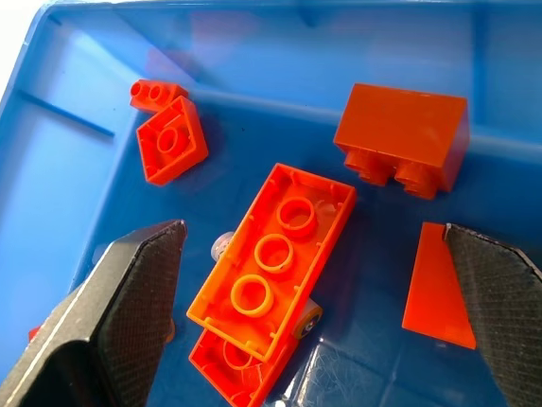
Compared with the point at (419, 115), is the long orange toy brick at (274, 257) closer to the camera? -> no
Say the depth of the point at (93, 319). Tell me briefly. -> Looks like 59 mm.
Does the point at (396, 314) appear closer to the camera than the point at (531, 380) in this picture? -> no
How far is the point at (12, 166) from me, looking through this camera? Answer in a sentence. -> I'd estimate 170 mm.
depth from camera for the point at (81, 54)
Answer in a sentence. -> It's 183 mm away.
